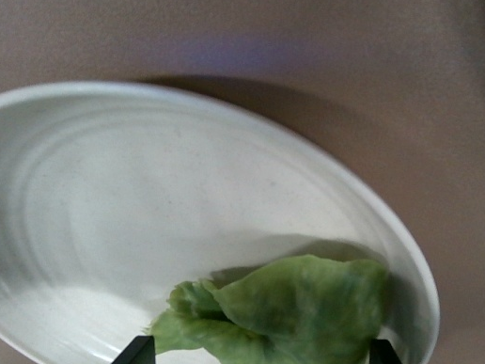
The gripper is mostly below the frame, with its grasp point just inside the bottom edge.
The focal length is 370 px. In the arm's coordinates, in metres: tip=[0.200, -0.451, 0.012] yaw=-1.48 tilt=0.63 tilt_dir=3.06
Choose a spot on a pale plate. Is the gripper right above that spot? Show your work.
Pale plate: pixel (123, 204)
Going straight down, the gripper lands at: (263, 356)
Error right in the image ≈ -0.052 m
Error up in the image ≈ 0.070 m
Image right, in the arm's axes = (cos(yaw), sin(yaw)) = (cos(-1.48), sin(-1.48)) = (0.091, -0.996)
Image up, in the arm's axes = (-sin(yaw), cos(yaw)) = (0.996, 0.091)
Move = error right × image right + error up × image up = -0.052 × (0.091, -0.996) + 0.070 × (0.996, 0.091) = (0.065, 0.058) m
Goal = tip + move = (0.200, -0.451) + (0.065, 0.058) = (0.265, -0.393) m
Length of the move = √(0.065² + 0.058²) = 0.087 m
Lined up (within 0.02 m)? 0.087 ≥ 0.02, so no
